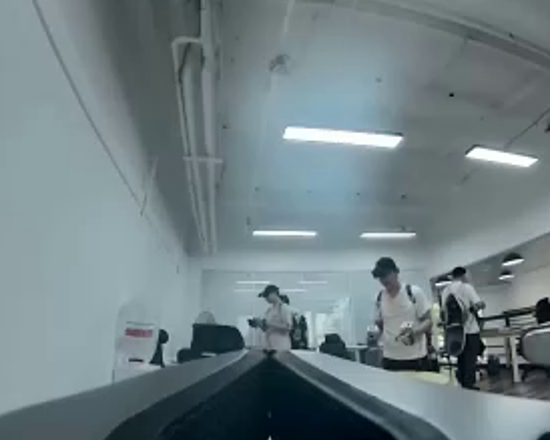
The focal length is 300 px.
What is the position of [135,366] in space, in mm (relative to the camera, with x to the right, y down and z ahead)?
(-970, 1037, 1918)

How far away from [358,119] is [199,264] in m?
4.03

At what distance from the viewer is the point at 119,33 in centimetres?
169.6

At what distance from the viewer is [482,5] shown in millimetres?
1951

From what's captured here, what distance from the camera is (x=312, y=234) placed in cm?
587.4

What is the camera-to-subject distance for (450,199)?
18.943 feet

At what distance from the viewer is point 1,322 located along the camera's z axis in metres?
0.80

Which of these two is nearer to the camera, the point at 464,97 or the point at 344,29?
the point at 344,29

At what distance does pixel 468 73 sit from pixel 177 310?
516.8 cm

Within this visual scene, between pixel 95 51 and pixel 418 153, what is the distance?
181.60 inches

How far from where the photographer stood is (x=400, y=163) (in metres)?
4.88

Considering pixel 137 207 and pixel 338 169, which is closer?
pixel 137 207

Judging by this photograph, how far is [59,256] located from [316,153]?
394.6 centimetres

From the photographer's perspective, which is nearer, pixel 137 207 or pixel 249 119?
pixel 137 207

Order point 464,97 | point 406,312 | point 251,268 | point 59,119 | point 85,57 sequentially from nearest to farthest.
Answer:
point 59,119 → point 85,57 → point 406,312 → point 464,97 → point 251,268

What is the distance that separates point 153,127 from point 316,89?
6.123 ft

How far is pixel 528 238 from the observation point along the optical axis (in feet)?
13.67

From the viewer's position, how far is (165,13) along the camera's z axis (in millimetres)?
2063

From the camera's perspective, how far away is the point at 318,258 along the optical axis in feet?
19.74

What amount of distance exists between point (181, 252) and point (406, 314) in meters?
3.76

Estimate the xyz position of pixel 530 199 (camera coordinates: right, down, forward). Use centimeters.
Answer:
(426.4, -28.0, 416.9)

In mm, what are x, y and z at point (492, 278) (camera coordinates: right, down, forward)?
(4465, 1250, 5435)

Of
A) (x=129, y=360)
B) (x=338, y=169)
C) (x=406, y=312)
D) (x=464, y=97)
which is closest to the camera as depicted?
(x=129, y=360)
